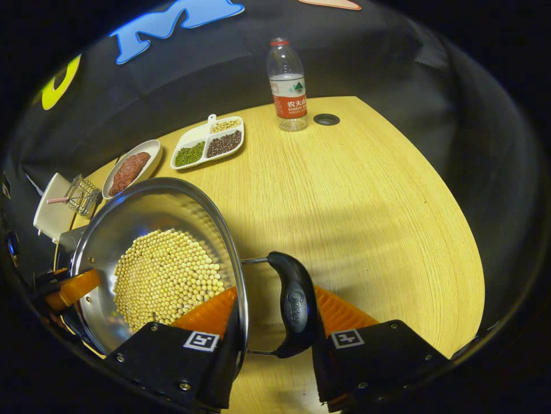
How much distance separates the camera from the surface at column 229, row 110, in metres? Number only. 0.427
Tell me the distance from the viewpoint to the surface at column 295, row 335. Answer in metres. Number only. 0.081
State how much farther from the camera the surface at column 201, row 78 is than the surface at column 325, row 302. Answer in metres. Number only. 0.214
Camera-to-surface at column 214, row 322 range, in metres? Number only. 0.080
I'm trying to tell which is farther from the camera, the surface at column 131, row 300 or the surface at column 252, row 166. surface at column 252, row 166
